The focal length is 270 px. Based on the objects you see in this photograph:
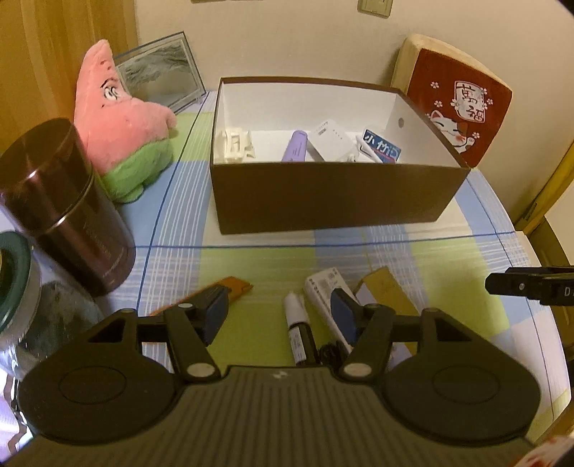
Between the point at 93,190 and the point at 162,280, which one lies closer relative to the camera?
the point at 93,190

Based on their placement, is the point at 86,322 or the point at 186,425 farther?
the point at 86,322

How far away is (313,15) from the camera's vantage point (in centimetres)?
47.2

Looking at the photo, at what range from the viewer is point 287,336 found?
10.85 inches

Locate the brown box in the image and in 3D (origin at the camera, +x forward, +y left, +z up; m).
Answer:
[333,195], at (0.309, -0.063, 0.038)

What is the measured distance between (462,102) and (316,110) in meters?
0.307

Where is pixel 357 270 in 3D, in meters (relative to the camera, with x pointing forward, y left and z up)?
(0.333, -0.100, -0.054)

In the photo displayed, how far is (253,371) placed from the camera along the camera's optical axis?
0.197ft

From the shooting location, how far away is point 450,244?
1.208 ft

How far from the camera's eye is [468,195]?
0.446 meters

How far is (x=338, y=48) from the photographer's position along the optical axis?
54.2cm

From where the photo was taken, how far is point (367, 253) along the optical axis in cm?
35.0

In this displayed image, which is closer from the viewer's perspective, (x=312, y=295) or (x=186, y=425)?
(x=186, y=425)

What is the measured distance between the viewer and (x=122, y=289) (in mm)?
287

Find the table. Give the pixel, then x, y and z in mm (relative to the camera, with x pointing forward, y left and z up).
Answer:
[258,266], at (328, 26, -46)

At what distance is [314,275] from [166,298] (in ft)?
0.573

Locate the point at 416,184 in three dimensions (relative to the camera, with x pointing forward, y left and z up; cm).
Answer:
(30.9, -17.5, 5.7)

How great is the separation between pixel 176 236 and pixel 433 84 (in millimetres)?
529

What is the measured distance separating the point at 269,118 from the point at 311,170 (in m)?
0.256
